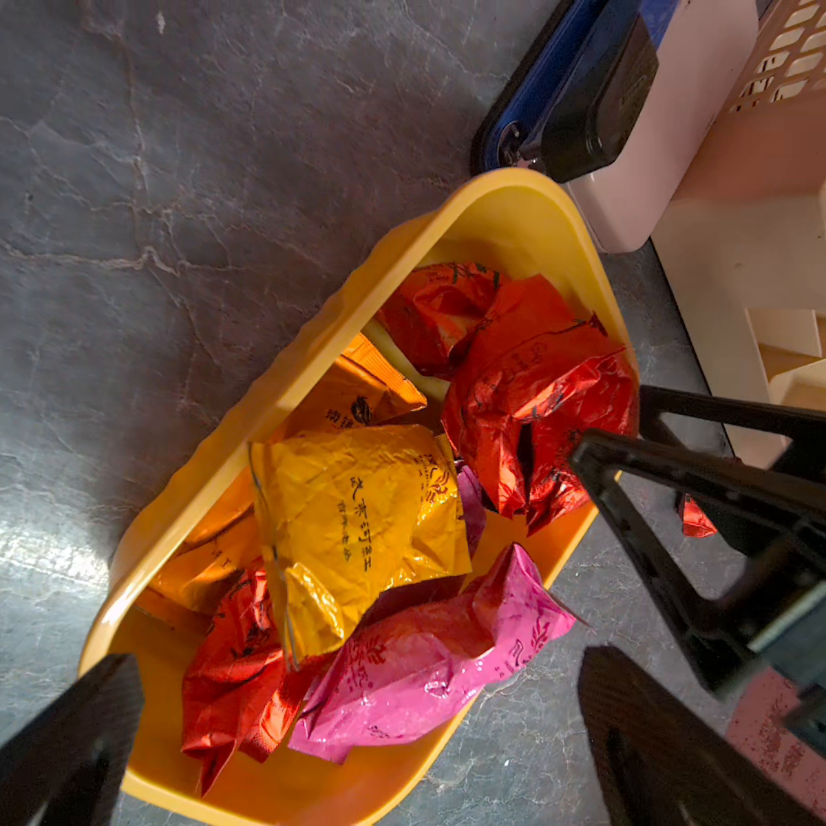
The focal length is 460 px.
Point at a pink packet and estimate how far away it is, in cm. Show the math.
Pixel: (409, 669)
Edge pixels: (290, 746), (542, 586)
Span in the image = sqrt((542 - 290)^2 + (746 - 586)^2) = 299 px
Actual span ≈ 11.3 cm
Depth = focal length * actual span / span in the image = 460 * 11.3 / 299 = 17.4 cm
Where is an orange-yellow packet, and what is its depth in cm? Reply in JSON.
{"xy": [359, 506], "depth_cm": 14.1}
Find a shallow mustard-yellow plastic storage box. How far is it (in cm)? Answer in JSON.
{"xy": [511, 225], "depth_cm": 19.3}
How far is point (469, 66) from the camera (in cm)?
22.0
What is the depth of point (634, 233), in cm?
26.0
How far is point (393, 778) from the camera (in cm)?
20.6
